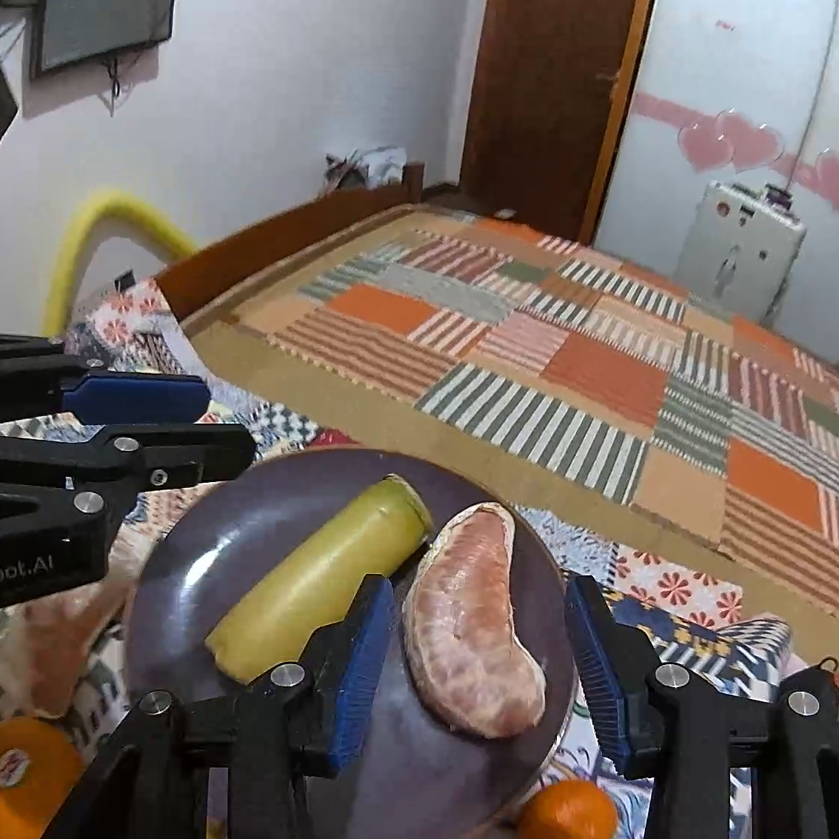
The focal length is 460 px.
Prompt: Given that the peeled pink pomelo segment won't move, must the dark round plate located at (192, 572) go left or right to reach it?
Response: right

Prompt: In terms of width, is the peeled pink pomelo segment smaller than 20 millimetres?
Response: No

